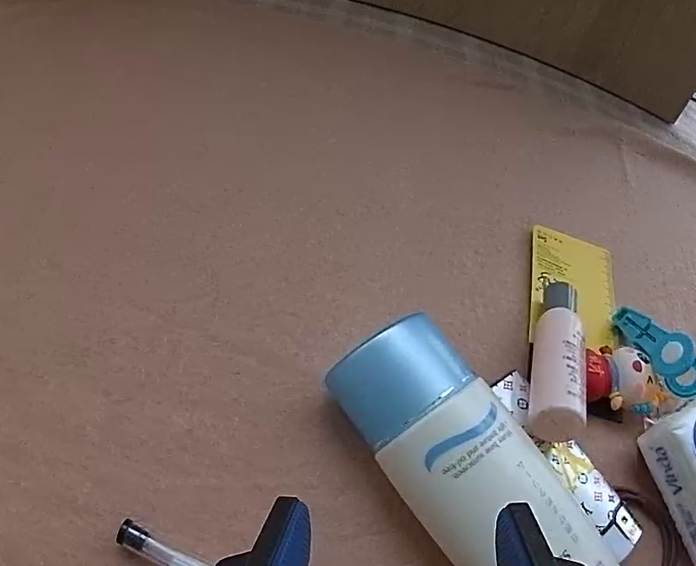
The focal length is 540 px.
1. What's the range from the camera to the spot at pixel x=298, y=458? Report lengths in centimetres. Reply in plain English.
The range from the camera to the spot at pixel x=298, y=458 is 16.0 centimeters.
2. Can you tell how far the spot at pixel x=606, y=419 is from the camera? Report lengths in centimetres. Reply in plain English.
The estimated depth of the spot at pixel x=606, y=419 from the camera is 19.5 centimeters.
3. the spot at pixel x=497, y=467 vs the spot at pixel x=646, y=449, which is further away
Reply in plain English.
Of the spot at pixel x=497, y=467 and the spot at pixel x=646, y=449, the one farther from the camera is the spot at pixel x=646, y=449.
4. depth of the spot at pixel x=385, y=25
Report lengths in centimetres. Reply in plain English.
Looking through the camera, the spot at pixel x=385, y=25 is about 32.8 centimeters away.
